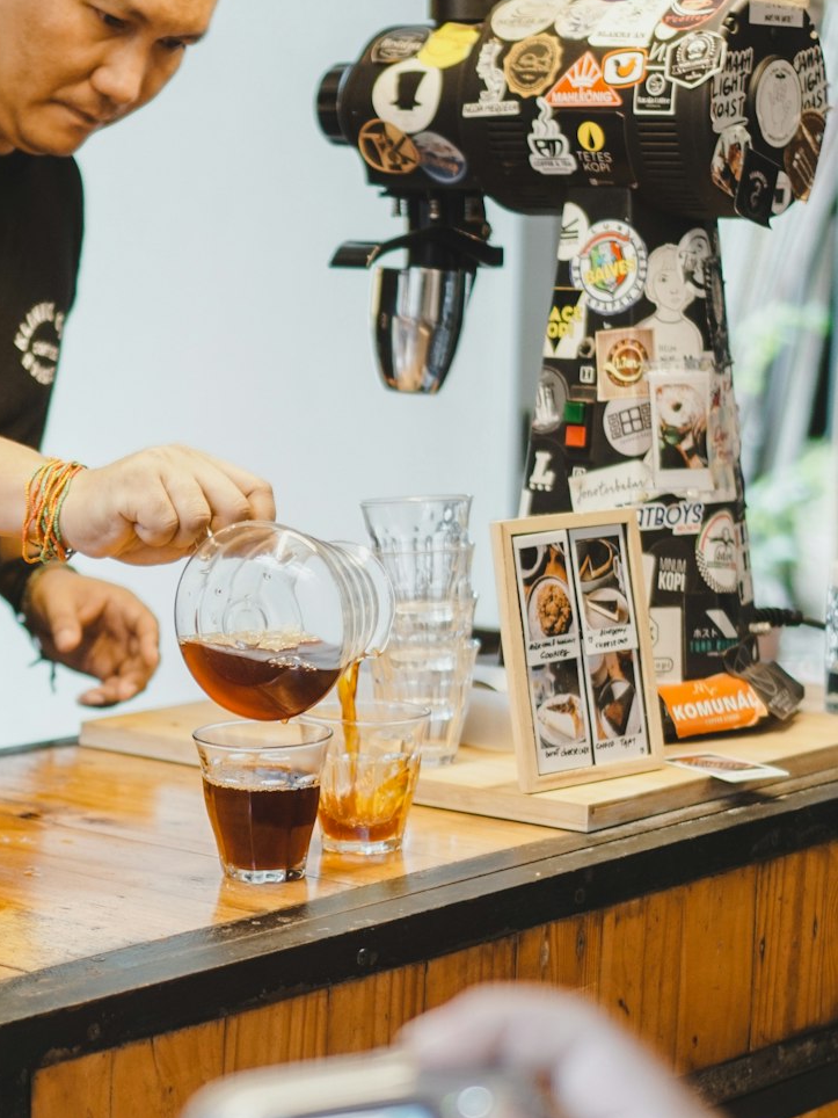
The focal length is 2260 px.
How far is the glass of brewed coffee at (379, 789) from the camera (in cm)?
178.6
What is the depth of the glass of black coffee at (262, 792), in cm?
169.5
